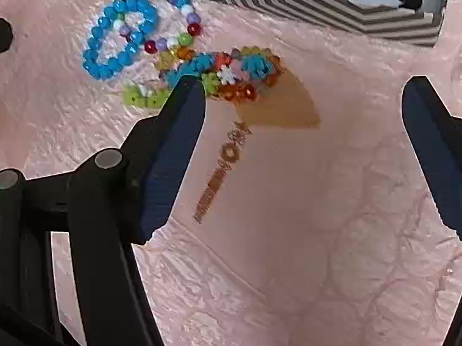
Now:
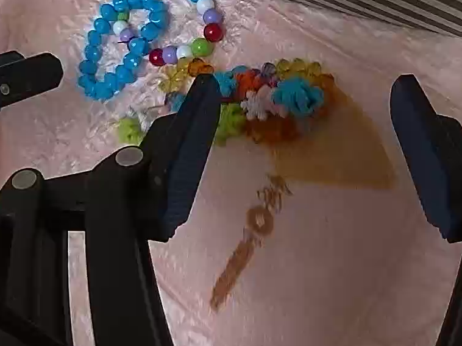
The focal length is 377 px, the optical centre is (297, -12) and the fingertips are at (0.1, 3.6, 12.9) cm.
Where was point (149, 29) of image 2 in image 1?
[145, 26]
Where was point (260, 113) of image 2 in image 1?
[230, 80]
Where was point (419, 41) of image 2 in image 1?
[337, 37]
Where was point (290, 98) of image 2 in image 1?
[252, 66]
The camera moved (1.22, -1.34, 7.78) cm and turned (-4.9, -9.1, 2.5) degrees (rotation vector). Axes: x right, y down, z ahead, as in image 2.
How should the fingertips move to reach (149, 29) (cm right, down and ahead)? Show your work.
Match in image 1: (145, 26)
Lens distortion: large, but it mostly cancels out here
Without the rotation = (145, 26) rotated by (4.9, 9.1, -2.5) degrees = (213, -3)
Parallax in x = 213 - 149 = 64 px
Pixels from centre = 213 - 297 = -84 px
Depth = (focal length * move right - pixels from centre * move ahead) / parallax = (377 * 1.22 - (-84) * 7.78) / 64 = (459.94 - (-653.52)) / 64 = 1113.46 / 64 = 17.4 cm
Right of the camera ~ -7.3 cm
Down from the camera ~ 2.0 cm
From the fingertips = (right, down, depth) - fingertips = (-7.3, 2.0, 17.4) - (0.1, 3.6, 12.9) = (-7.4, -1.6, 4.5) cm
If I closed now, would that point be between the fingertips? no
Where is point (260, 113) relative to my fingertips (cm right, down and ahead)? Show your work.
Match in image 1: (230, 80)
Lens distortion: small
Without the rotation = (230, 80) rotated by (4.9, 9.1, -2.5) degrees = (294, 47)
Parallax in y = 47 - 113 = -66 px
Pixels from centre = 47 - (-12) = 59 px
Depth = (focal length * move down - pixels from centre * move ahead) / parallax = (377 * (-1.34) - 59 * 7.78) / (-66) = (-505.18 - 459.02) / (-66) = -964.2 / (-66) = 14.6 cm
Right of the camera ~ -1.5 cm
Down from the camera ~ 5.0 cm
From the fingertips = (right, down, depth) - fingertips = (-1.5, 5.0, 14.6) - (0.1, 3.6, 12.9) = (-1.6, 1.4, 1.7) cm
If I closed now, would that point be between the fingertips? maybe
